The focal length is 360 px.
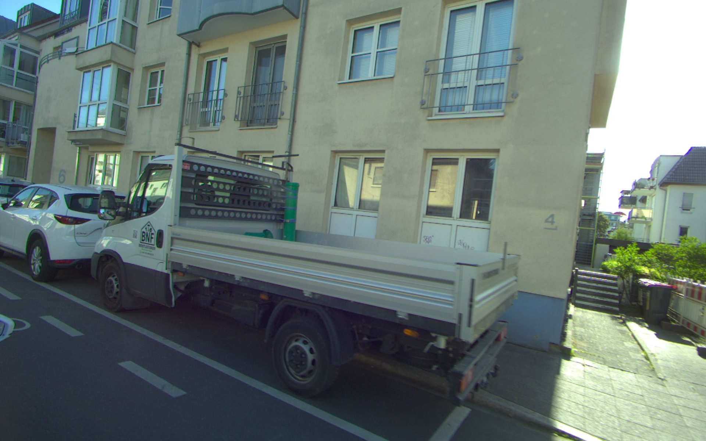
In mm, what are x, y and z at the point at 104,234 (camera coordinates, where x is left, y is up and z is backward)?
(3617, -54, -5242)

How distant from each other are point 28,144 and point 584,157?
77.7 feet

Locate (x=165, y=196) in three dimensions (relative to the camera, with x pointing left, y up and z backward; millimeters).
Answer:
(2321, 399, -4451)

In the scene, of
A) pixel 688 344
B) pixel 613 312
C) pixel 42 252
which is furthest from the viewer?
pixel 613 312

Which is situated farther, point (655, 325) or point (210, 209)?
point (655, 325)

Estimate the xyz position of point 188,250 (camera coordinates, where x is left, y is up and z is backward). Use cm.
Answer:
(185, -22, -404)

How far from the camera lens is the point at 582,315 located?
29.0 feet

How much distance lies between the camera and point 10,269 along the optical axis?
6845 mm

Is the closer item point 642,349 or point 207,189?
point 207,189

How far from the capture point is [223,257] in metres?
3.70

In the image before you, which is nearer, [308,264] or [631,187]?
[308,264]

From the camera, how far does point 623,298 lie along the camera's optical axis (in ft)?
36.4

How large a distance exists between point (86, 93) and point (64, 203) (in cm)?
925

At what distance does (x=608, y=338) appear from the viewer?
671 cm

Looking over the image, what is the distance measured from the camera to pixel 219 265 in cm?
372

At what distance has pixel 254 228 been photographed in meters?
5.35

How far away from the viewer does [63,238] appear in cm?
597

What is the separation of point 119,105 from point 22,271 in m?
7.44

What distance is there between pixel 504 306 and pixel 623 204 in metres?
52.2

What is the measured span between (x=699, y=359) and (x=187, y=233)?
7.77m

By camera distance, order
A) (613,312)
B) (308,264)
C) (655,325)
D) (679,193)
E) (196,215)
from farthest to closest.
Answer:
(679,193)
(613,312)
(655,325)
(196,215)
(308,264)

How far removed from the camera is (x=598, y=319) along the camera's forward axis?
8492 millimetres

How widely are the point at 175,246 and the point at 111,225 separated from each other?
5.41 ft
